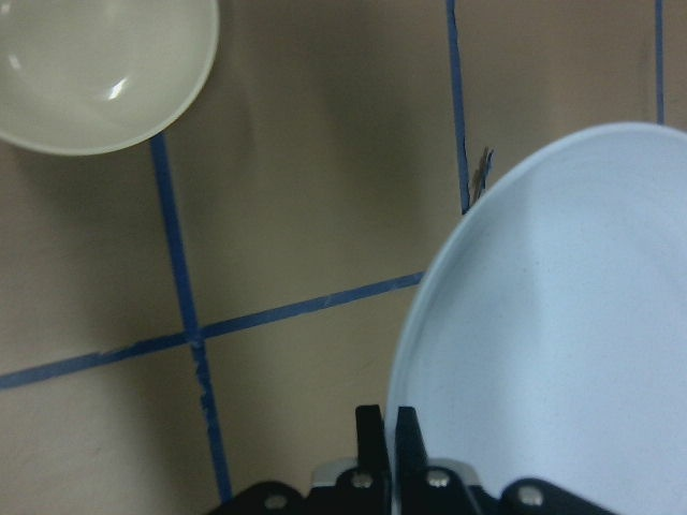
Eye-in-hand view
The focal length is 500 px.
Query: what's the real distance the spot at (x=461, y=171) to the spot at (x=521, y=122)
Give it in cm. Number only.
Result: 7.2
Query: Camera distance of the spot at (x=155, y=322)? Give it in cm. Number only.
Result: 32.7
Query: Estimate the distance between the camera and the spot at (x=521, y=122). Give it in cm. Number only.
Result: 41.9
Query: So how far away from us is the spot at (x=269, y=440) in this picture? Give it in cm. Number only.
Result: 36.6
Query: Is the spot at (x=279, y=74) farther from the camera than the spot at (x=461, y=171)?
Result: No
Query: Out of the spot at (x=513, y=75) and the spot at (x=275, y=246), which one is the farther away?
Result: spot at (x=513, y=75)
